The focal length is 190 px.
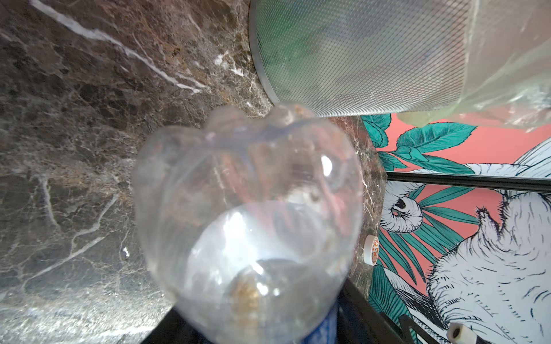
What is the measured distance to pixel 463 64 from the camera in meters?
0.143

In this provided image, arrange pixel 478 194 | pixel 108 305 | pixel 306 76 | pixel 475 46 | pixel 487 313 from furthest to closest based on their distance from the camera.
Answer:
pixel 478 194
pixel 487 313
pixel 306 76
pixel 108 305
pixel 475 46

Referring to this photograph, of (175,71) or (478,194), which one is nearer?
(175,71)

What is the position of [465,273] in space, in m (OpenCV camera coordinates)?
(0.647, 0.335, 0.640)

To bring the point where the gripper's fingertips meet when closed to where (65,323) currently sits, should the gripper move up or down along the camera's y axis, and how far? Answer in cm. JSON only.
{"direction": "down", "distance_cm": 6.4}

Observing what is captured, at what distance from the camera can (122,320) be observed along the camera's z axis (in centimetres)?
17.6

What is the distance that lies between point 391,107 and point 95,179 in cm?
30.7

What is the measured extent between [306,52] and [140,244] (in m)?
0.255

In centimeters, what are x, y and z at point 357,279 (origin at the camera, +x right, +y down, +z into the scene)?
(27.8, 33.8, 61.6)

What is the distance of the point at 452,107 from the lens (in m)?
0.176

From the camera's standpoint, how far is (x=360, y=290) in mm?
641

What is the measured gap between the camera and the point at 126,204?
17.5 centimetres

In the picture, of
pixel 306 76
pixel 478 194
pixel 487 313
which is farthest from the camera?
pixel 478 194

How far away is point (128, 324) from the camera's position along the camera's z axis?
0.179m

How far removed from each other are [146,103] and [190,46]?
7.9 cm

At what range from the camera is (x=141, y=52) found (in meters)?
0.180

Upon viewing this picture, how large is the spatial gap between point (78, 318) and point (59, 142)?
0.132m

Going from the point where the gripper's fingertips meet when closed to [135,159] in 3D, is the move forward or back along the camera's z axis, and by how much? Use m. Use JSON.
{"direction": "forward", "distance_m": 0.086}

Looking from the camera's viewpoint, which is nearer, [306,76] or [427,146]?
[306,76]

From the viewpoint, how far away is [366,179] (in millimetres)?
651

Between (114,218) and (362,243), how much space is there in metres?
0.668

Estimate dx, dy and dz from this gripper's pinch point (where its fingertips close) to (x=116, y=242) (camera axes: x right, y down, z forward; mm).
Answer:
(-135, 12, 77)

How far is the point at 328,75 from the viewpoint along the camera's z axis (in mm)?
223

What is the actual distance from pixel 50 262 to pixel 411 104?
13.68 inches

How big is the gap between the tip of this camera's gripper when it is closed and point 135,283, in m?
0.163

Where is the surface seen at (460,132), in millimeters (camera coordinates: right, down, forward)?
(571, -93, 578)
